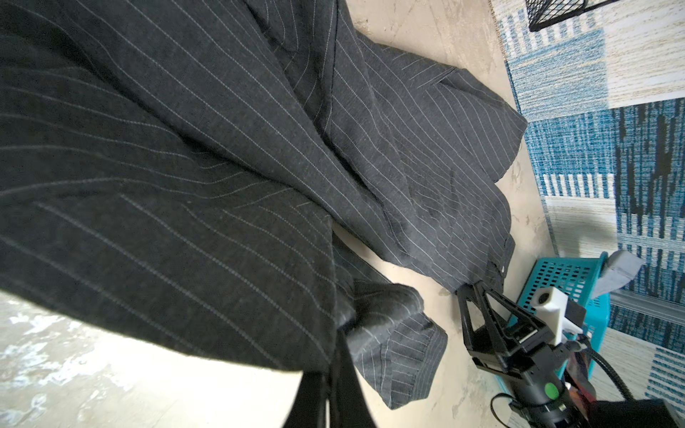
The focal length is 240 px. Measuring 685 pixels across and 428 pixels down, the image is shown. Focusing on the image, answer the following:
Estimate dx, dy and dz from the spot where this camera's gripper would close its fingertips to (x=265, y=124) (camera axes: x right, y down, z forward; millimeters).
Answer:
(-39, -99, 54)

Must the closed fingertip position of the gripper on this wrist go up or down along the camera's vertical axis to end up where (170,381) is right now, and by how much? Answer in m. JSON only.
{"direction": "down", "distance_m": 0.075}

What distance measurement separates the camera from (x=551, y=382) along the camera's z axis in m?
0.278

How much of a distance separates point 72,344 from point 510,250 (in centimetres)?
60.1

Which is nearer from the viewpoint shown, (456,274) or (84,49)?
(84,49)

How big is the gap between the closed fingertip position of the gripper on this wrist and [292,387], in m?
0.198

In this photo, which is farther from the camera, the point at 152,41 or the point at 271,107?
the point at 271,107

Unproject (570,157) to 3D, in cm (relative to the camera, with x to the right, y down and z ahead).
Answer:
(48.0, -9.3, 47.5)

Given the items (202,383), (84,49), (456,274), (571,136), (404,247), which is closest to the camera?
(84,49)

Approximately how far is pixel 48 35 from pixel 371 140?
0.624ft

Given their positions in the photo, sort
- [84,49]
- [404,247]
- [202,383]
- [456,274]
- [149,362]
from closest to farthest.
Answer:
[84,49] → [149,362] → [202,383] → [404,247] → [456,274]

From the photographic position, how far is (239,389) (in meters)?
0.215

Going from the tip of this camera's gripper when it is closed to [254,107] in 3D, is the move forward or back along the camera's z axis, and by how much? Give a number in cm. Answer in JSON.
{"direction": "forward", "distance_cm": 4.9}

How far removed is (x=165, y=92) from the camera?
0.125 m

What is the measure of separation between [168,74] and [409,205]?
8.20 inches

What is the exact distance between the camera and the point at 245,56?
0.454ft

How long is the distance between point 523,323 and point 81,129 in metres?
0.427

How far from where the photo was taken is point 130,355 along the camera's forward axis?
16.9 cm

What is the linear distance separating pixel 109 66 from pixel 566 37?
1.783 ft

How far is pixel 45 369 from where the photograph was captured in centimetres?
14.8

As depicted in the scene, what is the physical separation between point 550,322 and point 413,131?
30.4 centimetres

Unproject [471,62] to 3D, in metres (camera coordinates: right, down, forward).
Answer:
(0.208, -0.197, 0.349)

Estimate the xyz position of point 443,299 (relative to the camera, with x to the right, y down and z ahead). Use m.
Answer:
(0.179, 0.136, 0.376)

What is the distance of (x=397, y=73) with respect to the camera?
0.797ft

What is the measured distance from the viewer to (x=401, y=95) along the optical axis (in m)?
0.248

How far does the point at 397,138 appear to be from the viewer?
0.256 metres

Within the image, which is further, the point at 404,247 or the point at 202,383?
the point at 404,247
